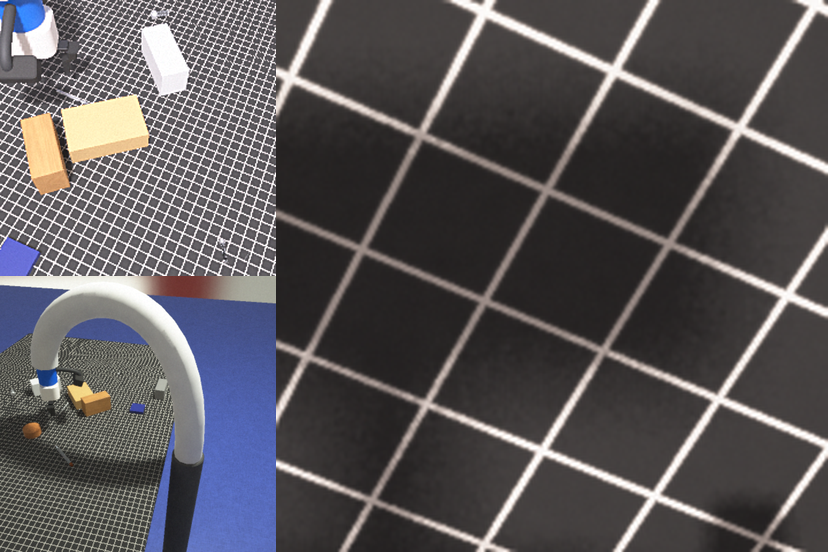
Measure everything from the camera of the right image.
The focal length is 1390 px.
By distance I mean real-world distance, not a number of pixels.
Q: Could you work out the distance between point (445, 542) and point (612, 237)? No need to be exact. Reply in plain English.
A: Point (445, 542) and point (612, 237) sit about 4cm from each other.
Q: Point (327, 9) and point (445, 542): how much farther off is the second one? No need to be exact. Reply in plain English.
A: The depth offset of point (445, 542) relative to point (327, 9) is 3cm.
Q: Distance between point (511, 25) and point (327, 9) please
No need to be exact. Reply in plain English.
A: Point (327, 9) lies at a distance from point (511, 25) of about 2cm.
